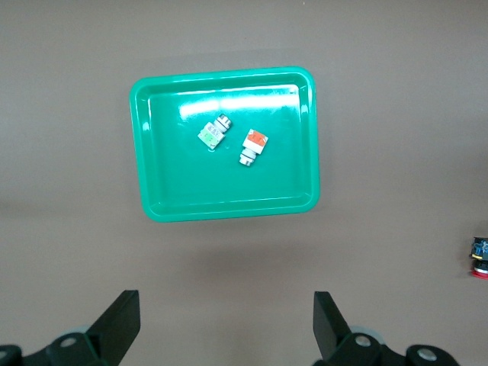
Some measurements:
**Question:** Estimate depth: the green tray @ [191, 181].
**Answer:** 573 mm, roughly.

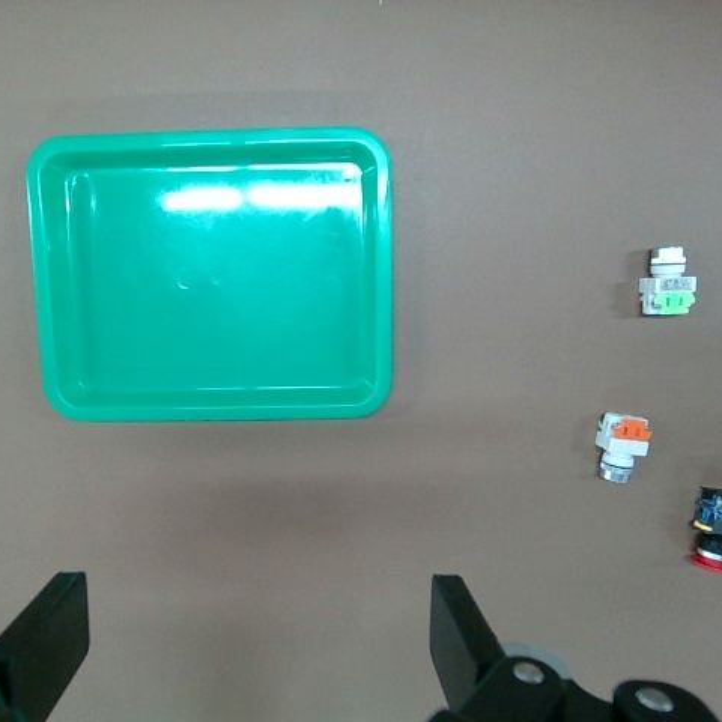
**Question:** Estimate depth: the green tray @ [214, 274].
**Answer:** 563 mm, roughly.

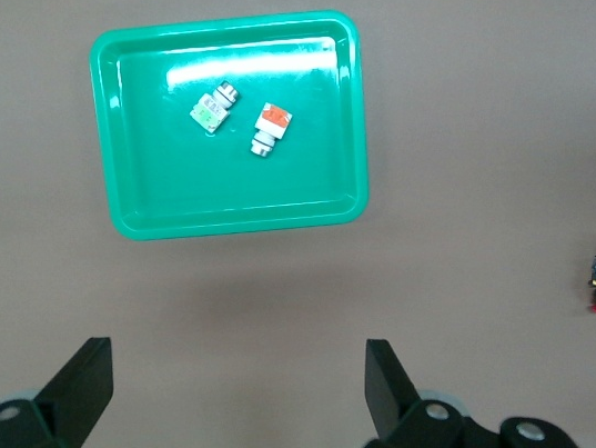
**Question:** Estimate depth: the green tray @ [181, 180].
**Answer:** 573 mm, roughly.

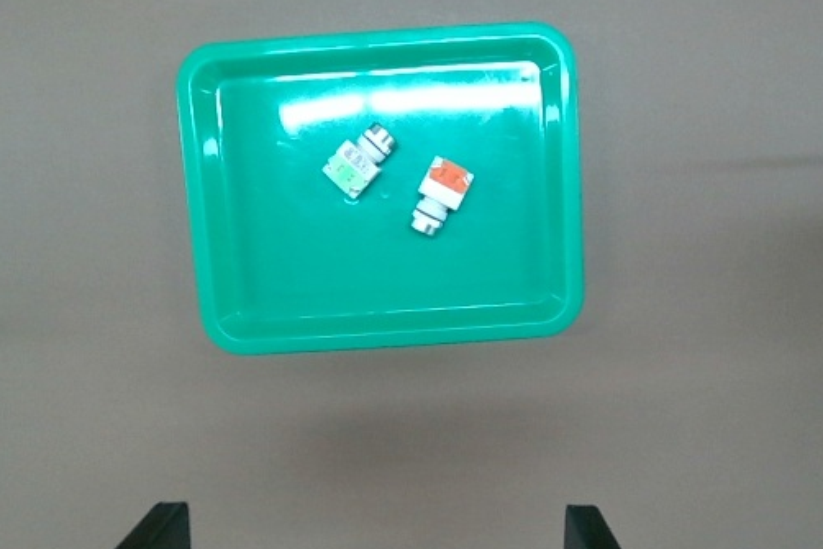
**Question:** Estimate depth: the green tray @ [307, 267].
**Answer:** 572 mm, roughly.

